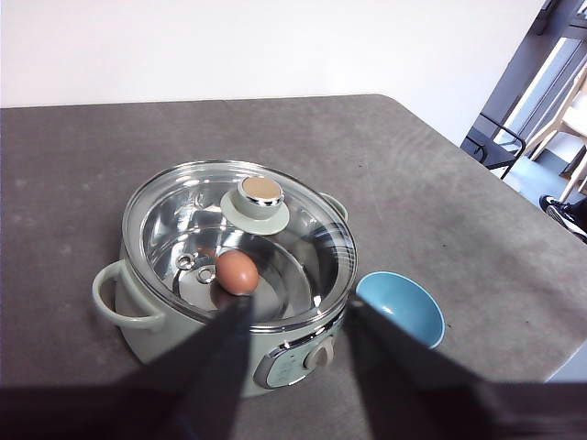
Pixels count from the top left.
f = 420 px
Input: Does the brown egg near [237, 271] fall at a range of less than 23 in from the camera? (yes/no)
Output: yes
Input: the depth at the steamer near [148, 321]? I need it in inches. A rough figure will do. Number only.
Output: 14
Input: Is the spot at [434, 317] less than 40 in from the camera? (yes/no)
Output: yes
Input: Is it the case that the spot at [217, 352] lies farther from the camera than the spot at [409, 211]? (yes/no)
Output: no
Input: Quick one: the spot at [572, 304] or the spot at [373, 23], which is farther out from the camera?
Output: spot at [373, 23]
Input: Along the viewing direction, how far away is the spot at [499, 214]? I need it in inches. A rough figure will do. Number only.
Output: 35
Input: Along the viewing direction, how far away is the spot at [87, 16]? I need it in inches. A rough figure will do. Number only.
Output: 26
